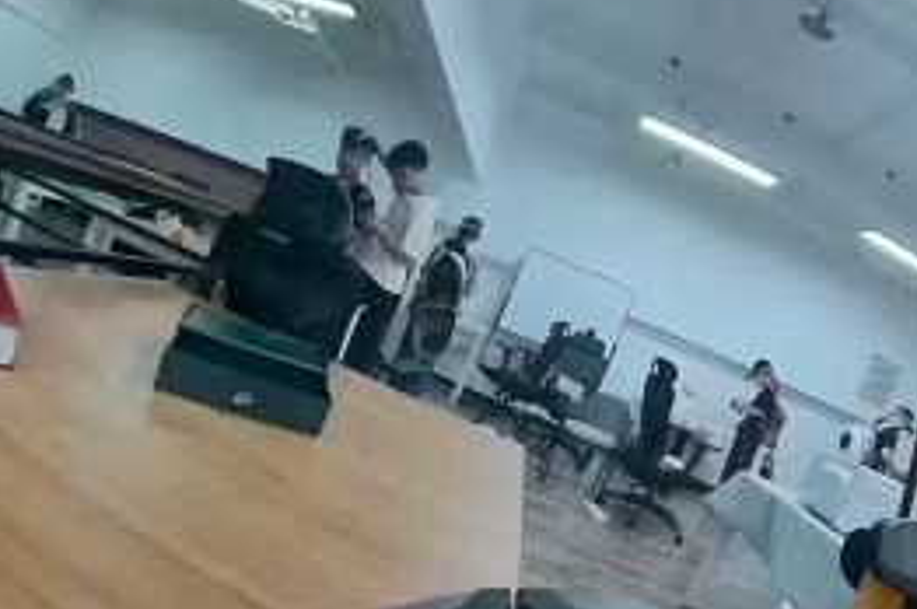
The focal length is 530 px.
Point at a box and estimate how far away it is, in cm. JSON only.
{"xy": [253, 390], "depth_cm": 66.1}
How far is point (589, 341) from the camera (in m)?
4.770
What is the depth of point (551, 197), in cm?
504.8
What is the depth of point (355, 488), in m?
0.617
